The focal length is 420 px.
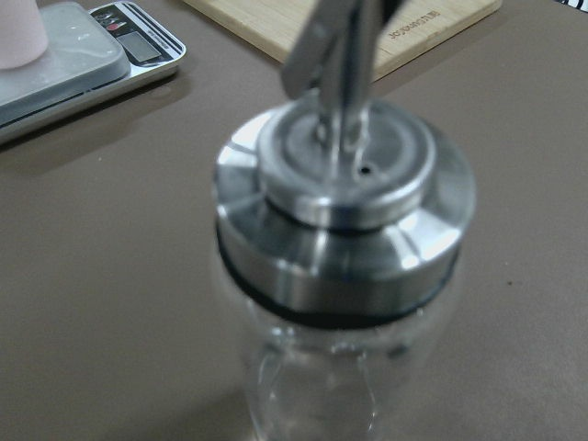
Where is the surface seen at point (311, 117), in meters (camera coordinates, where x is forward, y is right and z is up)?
(0.137, 0.005, 0.033)

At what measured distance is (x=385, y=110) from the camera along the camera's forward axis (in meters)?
0.141

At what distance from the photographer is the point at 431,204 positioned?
134mm

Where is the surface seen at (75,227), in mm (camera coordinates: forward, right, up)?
(288, -149, -6)

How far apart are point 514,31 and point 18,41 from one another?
450mm

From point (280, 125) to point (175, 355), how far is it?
0.152 m

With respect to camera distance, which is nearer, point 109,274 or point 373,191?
point 373,191

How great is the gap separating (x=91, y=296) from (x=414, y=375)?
19.0 centimetres

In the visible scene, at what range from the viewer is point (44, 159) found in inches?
13.03

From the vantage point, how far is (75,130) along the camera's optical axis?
1.153 ft

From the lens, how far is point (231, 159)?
140 mm

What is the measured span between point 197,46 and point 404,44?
0.204 metres

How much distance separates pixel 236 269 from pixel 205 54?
0.342 meters

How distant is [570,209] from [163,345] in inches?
10.70

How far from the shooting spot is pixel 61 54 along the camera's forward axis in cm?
35.3

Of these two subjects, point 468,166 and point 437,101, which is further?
point 437,101

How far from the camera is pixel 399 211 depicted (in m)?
0.125

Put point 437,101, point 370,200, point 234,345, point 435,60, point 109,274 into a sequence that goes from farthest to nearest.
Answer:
point 435,60 > point 437,101 > point 109,274 > point 234,345 > point 370,200

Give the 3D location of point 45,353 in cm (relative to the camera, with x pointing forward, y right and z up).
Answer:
(23.3, -13.7, -7.4)

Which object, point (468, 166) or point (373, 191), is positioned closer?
point (373, 191)

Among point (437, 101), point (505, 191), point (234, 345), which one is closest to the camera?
point (234, 345)

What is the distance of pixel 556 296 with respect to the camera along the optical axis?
0.802 ft

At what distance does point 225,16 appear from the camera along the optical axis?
437 millimetres
